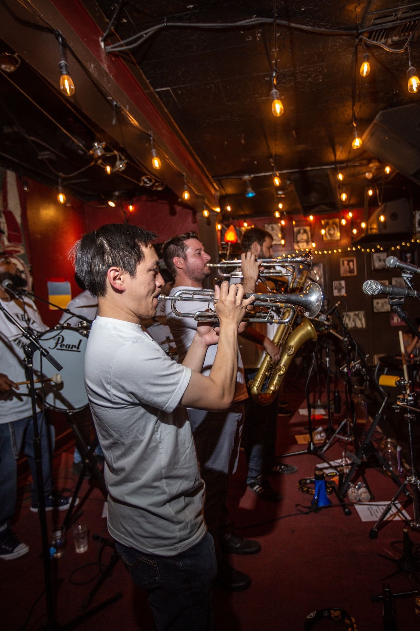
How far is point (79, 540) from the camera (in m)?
2.846
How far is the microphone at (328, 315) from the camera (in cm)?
363.9
